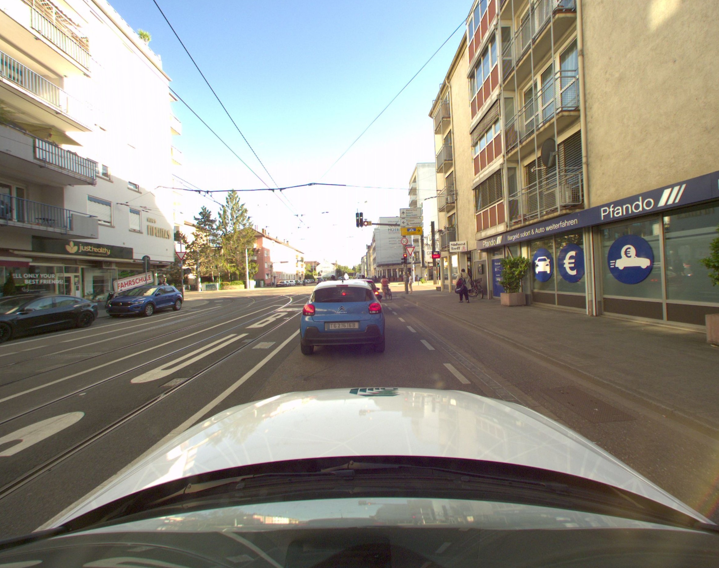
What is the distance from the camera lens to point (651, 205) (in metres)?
5.81

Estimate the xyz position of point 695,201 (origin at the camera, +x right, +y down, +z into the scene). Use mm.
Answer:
(6011, -1461, 5046)

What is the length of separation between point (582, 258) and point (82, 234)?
21.3 meters

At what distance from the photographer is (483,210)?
13.5m

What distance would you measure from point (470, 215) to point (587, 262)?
9.08 m

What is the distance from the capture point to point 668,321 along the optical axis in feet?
20.1

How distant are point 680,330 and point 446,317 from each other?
5681 mm

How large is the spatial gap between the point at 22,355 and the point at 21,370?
7.04 ft

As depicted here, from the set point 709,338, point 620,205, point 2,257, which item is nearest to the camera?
point 709,338

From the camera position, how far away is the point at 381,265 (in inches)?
2908

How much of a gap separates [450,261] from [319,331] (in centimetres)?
1692

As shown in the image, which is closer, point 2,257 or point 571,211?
point 571,211

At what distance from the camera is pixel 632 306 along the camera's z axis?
697 centimetres

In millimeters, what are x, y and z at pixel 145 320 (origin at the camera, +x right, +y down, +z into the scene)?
(-9607, 1614, 13810)

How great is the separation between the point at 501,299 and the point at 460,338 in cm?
573

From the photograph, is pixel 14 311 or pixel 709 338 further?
pixel 14 311

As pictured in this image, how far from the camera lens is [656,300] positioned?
251 inches

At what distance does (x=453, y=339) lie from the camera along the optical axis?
7.00 metres

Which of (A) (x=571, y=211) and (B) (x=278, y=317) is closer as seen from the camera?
(A) (x=571, y=211)

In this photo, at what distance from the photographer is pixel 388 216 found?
241ft

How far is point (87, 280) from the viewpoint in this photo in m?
19.0

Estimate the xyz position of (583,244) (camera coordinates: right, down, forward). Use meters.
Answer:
(6.34, -1.10, 8.12)

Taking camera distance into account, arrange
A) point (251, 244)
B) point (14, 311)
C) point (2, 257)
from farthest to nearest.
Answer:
1. point (251, 244)
2. point (2, 257)
3. point (14, 311)
